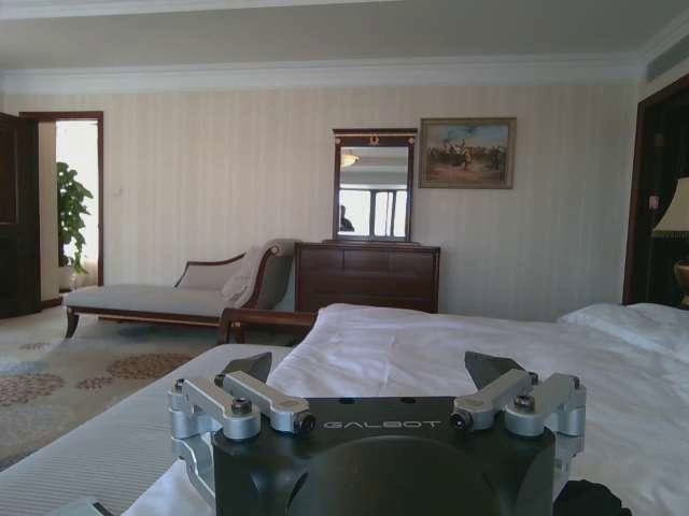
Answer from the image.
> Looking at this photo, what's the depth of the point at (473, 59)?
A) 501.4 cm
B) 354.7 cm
B) 354.7 cm
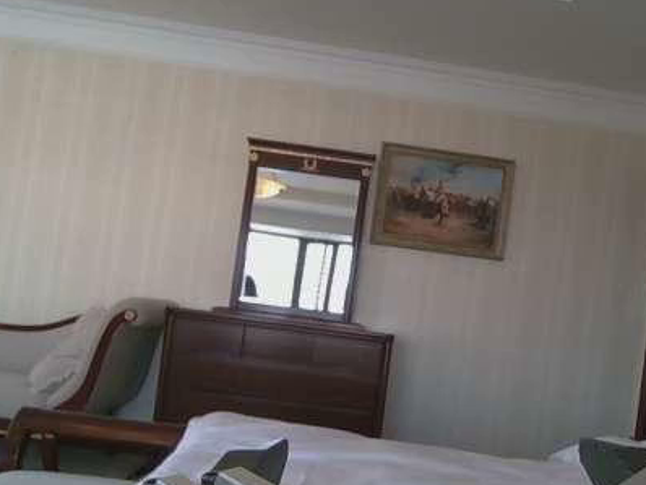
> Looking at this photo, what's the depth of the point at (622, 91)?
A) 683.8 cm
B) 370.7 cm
B) 370.7 cm
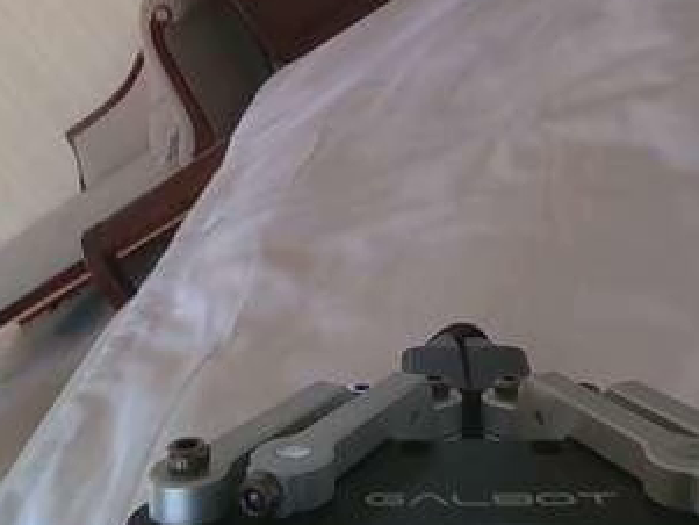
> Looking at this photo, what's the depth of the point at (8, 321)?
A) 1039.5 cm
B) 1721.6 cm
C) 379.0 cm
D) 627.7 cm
C) 379.0 cm
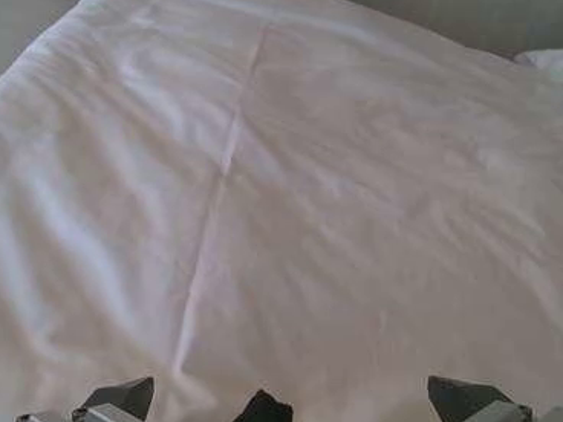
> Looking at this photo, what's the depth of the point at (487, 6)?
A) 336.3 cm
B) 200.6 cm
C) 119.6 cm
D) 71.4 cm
A) 336.3 cm
